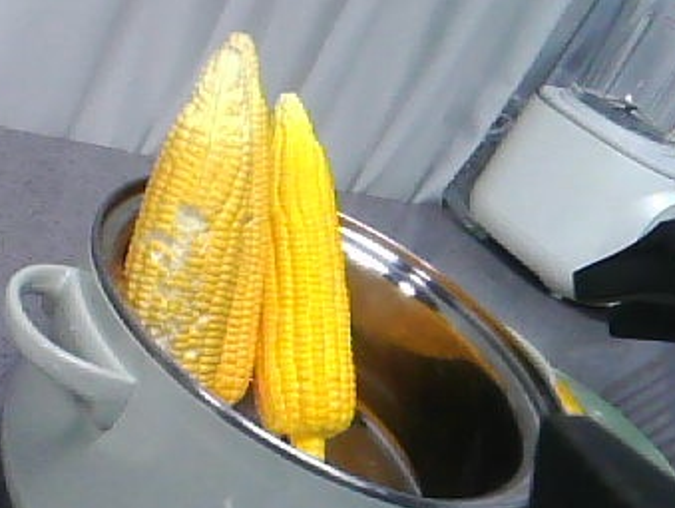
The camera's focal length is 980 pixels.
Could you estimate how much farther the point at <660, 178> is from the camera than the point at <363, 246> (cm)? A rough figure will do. 43
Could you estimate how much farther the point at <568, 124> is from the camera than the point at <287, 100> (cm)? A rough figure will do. 48
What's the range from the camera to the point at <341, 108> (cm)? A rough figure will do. 97
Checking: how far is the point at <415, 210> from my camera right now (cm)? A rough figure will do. 108
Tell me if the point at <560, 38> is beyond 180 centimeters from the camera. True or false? false
